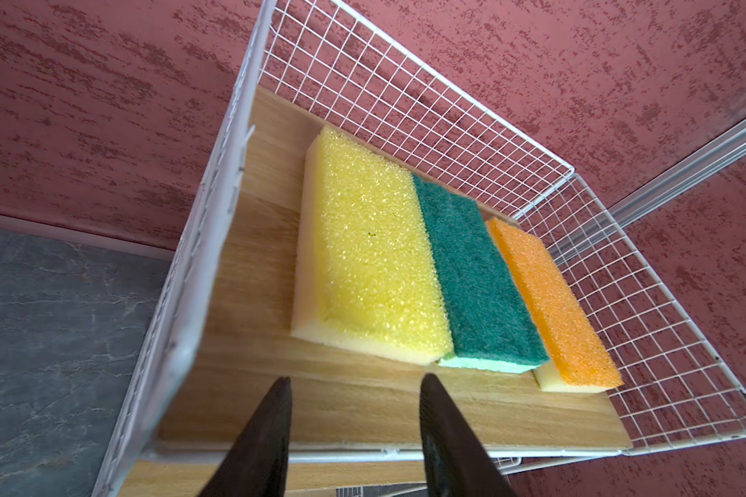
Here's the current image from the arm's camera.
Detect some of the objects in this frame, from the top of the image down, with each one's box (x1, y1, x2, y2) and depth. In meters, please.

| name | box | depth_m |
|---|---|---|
| yellow sponge | [292, 127, 453, 365] | 0.135 |
| green sponge | [414, 174, 549, 373] | 0.168 |
| yellow sponge | [487, 218, 622, 392] | 0.198 |

